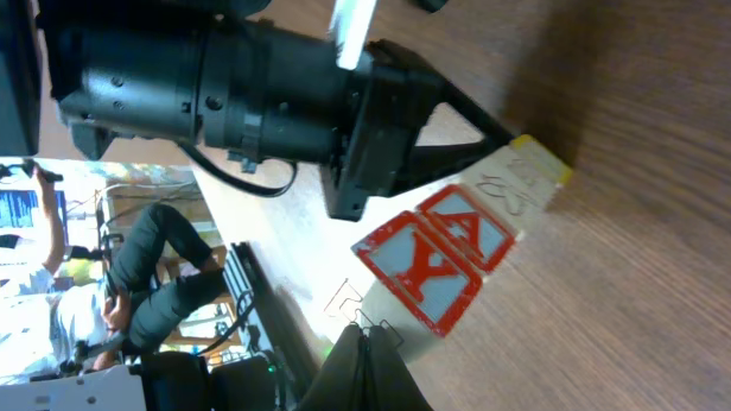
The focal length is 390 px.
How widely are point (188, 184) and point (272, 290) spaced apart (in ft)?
6.577

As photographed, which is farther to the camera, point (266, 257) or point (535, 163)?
point (266, 257)

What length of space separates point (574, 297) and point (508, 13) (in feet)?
0.528

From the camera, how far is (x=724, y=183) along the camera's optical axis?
0.492ft

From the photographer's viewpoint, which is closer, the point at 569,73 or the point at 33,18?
the point at 33,18

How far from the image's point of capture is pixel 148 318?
4.607ft

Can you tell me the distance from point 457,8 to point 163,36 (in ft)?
0.604

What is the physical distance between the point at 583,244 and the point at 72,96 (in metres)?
0.229

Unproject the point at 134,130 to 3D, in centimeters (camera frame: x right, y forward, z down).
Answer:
(-9.2, 15.1, -3.0)

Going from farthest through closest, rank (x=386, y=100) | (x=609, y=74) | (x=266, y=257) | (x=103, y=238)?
(x=103, y=238) > (x=266, y=257) > (x=609, y=74) > (x=386, y=100)

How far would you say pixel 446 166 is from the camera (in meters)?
0.200

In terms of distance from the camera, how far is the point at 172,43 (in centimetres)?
14.0

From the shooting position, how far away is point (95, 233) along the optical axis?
1.978 m

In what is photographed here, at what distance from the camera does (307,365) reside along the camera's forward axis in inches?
16.32

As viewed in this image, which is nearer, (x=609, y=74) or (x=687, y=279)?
(x=687, y=279)

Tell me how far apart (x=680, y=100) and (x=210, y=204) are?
0.639 metres

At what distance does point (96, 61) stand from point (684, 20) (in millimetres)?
230

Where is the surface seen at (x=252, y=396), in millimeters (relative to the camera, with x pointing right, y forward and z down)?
(-112, 381, 189)

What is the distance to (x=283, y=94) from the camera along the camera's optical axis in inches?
6.00

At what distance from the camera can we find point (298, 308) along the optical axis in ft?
1.392

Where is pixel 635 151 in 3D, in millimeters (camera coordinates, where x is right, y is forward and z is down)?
(122, 173, -24)

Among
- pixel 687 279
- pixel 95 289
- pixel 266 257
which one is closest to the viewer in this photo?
pixel 687 279

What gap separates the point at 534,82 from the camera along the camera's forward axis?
209 mm
